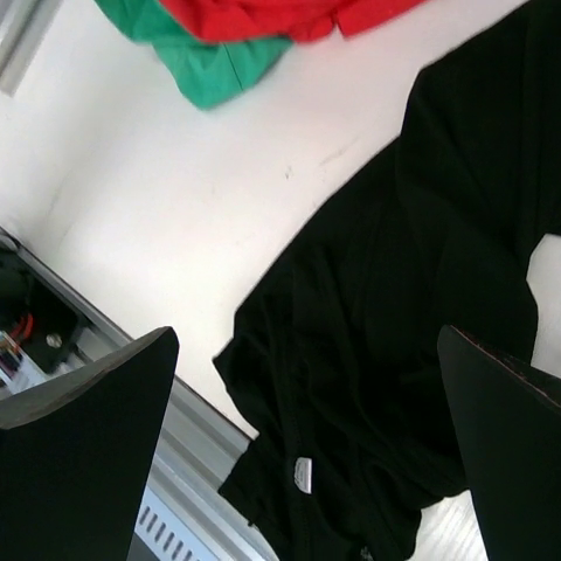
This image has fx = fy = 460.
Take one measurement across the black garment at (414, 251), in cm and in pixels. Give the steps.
Real span ≈ 17.8 cm
Edge pixels: (337, 192), (533, 343)
Span in the image = √((533 - 337)² + (343 - 192)²) = 247 px
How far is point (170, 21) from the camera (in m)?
0.43
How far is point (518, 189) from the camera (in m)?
0.28
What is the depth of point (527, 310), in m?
0.28
